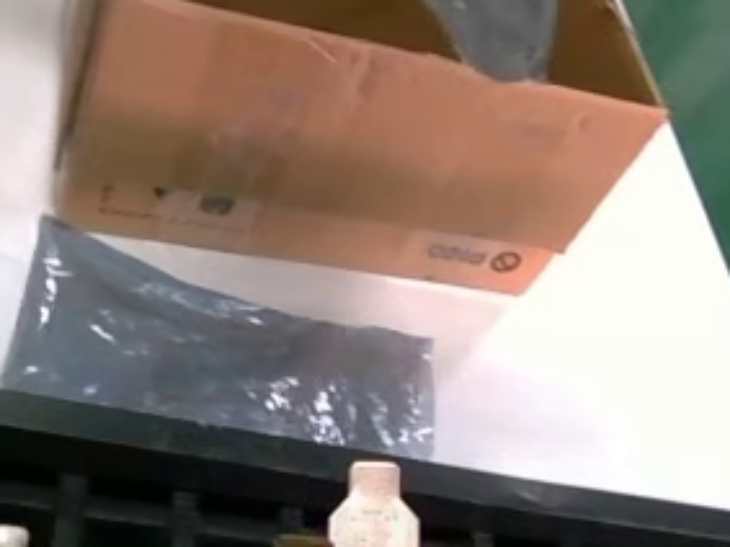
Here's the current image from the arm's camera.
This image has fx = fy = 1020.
- Compute the depth of pixel (300, 419) in camera coordinates.
- ~0.538 m.
- I want to know how far the box at (313, 101) is from pixel (517, 370).
- ~0.225 m.
- Tell me how far into the scene pixel (385, 331) sits, measured from the camera.
- ~0.597 m.
- What's the camera depth reading for the box at (313, 101)?
- ~0.523 m.
- Estimate the depth separation of pixel (653, 429) relative to pixel (168, 101).
- ~0.145 m.
- Is pixel (517, 370) at a shallower depth than pixel (189, 52)? Return a boolean.
- False
- Depth of pixel (91, 439) from the viewer?
- ~0.324 m.
